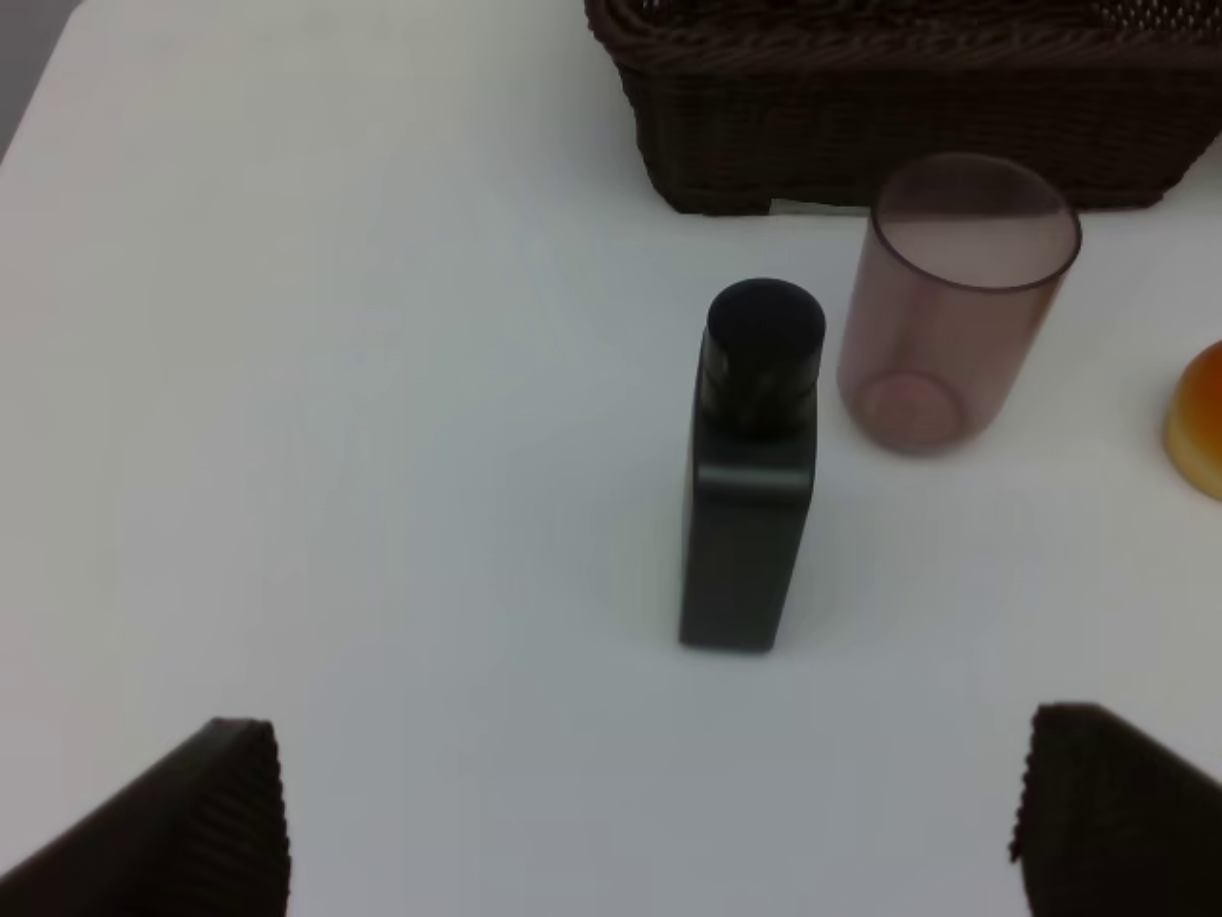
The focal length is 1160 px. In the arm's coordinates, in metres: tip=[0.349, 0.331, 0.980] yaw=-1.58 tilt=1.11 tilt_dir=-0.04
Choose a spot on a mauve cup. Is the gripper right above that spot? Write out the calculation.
Mauve cup: pixel (974, 239)
Where the gripper would land: below the image
Offset right in the image ~ 0.129 m
Offset up in the image ~ 0.259 m
Image right, in the arm's axes = (cos(yaw), sin(yaw)) = (cos(-1.58), sin(-1.58)) = (-0.009, -1.000)
Image up, in the arm's axes = (-sin(yaw), cos(yaw)) = (1.000, -0.009)
Move = offset right * image right + offset up * image up = 0.129 * (-0.009, -1.000) + 0.259 * (1.000, -0.009) = (0.258, -0.131) m
New position = tip + move = (0.349, 0.331) + (0.258, -0.131) = (0.607, 0.200) m
Distance to move = sqrt(0.258**2 + (-0.131)**2) = 0.289 m
Lined up (within 0.02 m)? 0.289 >= 0.02, so no
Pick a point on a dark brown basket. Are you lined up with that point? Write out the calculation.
Dark brown basket: pixel (766, 100)
Where the gripper would land: below the image
Offset right in the image ~ 0.064 m
Offset up in the image ~ 0.337 m
Image right, in the arm's axes = (cos(yaw), sin(yaw)) = (cos(-1.58), sin(-1.58)) = (-0.009, -1.000)
Image up, in the arm's axes = (-sin(yaw), cos(yaw)) = (1.000, -0.009)
Move = offset right * image right + offset up * image up = 0.064 * (-0.009, -1.000) + 0.337 * (1.000, -0.009) = (0.336, -0.067) m
New position = tip + move = (0.349, 0.331) + (0.336, -0.067) = (0.685, 0.264) m
Distance to move = sqrt(0.336**2 + (-0.067)**2) = 0.343 m
Lined up (within 0.02 m)? 0.343 >= 0.02, so no
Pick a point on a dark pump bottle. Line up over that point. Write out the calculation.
Dark pump bottle: pixel (753, 411)
Where the gripper would land: below the image
Offset right in the image ~ 0.040 m
Offset up in the image ~ 0.151 m
Image right, in the arm's axes = (cos(yaw), sin(yaw)) = (cos(-1.58), sin(-1.58)) = (-0.009, -1.000)
Image up, in the arm's axes = (-sin(yaw), cos(yaw)) = (1.000, -0.009)
Move = offset right * image right + offset up * image up = 0.040 * (-0.009, -1.000) + 0.151 * (1.000, -0.009) = (0.151, -0.041) m
New position = tip + move = (0.349, 0.331) + (0.151, -0.041) = (0.500, 0.290) m
Distance to move = sqrt(0.151**2 + (-0.041)**2) = 0.156 m
Already lined up (within 0.02 m)? 0.156 >= 0.02, so no
